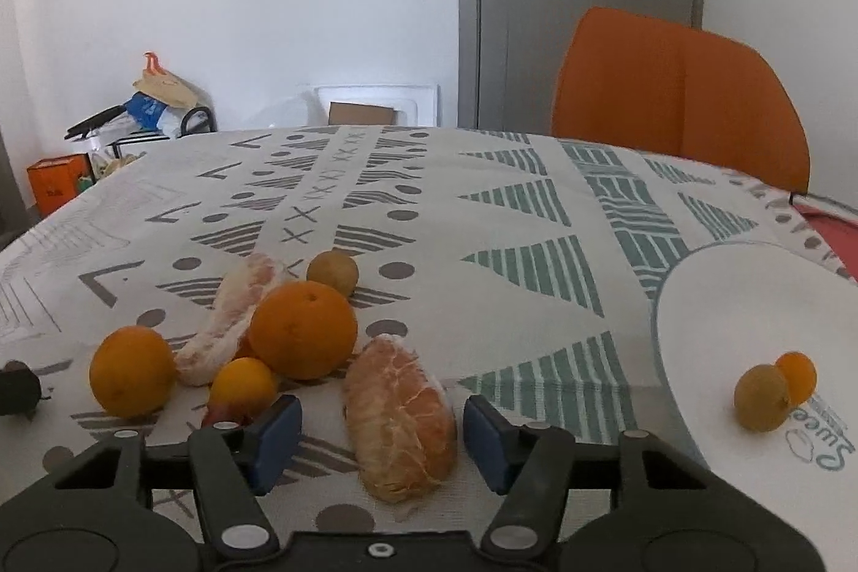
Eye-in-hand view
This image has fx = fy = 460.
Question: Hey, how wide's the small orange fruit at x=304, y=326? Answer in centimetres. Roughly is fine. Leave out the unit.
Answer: 4

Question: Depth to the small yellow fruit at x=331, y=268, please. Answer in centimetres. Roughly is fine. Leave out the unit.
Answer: 22

